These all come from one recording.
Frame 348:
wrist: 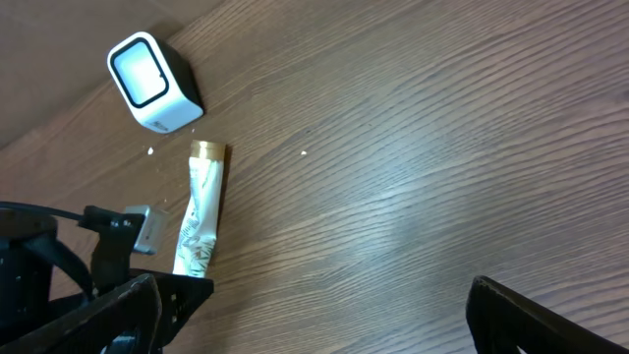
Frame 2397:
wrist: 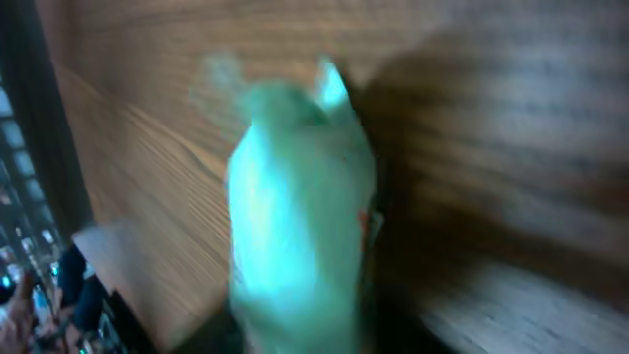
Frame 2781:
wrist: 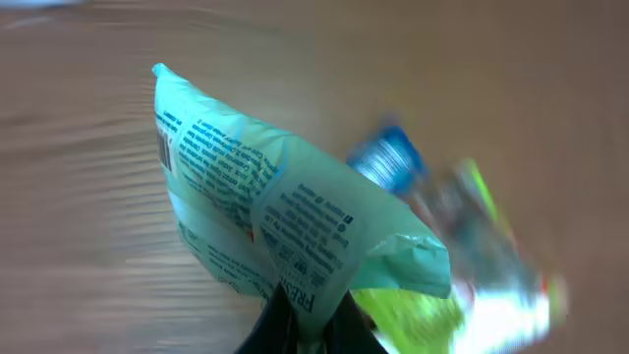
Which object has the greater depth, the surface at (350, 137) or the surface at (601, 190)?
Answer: surface at (601, 190)
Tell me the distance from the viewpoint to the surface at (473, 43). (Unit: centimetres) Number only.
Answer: 33.8
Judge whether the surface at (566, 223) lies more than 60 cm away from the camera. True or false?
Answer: false
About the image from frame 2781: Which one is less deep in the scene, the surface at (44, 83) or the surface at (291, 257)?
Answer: surface at (291, 257)
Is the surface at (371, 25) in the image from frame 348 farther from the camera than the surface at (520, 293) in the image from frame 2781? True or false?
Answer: true
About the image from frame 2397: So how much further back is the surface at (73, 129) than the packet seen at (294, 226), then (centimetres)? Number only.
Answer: 29.7
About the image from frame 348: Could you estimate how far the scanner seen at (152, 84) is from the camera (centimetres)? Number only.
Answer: 45.2
